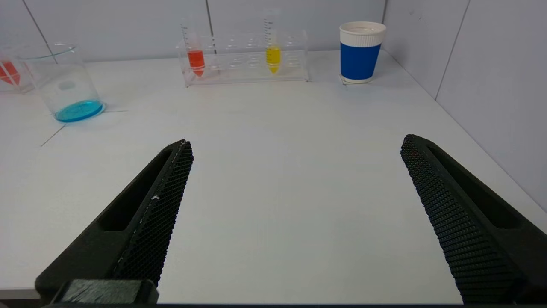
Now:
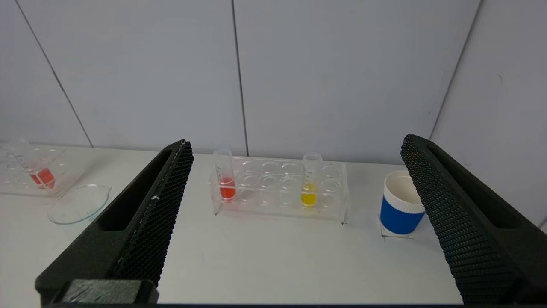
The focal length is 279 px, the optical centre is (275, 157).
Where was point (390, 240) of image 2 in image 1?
[352, 87]
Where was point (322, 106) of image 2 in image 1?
out of view
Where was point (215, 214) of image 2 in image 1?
[187, 87]
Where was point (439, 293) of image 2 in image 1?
[395, 106]
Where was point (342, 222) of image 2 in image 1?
[306, 80]
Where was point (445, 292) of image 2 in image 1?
[400, 105]
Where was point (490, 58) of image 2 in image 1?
out of view
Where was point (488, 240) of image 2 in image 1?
on the gripper
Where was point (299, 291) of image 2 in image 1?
[269, 117]
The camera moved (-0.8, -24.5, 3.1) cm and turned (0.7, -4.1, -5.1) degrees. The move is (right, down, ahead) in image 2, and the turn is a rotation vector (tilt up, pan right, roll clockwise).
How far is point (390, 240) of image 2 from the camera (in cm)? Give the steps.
In image 1: (352, 87)
Lens distortion: small
With the camera's turn undone = (352, 87) rotated by (-0.7, 4.1, 5.1) degrees = (380, 97)
Parallax in y = 97 − 240 = -143 px
Pixels from centre = 97 − 157 = -60 px
Depth = (focal length × move down − pixels from centre × move ahead) / parallax = (279 × (-24.5) − (-60) × 3.1) / (-143) = (-6835.5 − (-186)) / (-143) = -6649.5 / (-143) = 46.5 cm
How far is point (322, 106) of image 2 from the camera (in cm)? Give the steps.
In image 1: out of view, so can't triangulate
Estimated depth ≈ 56.8 cm
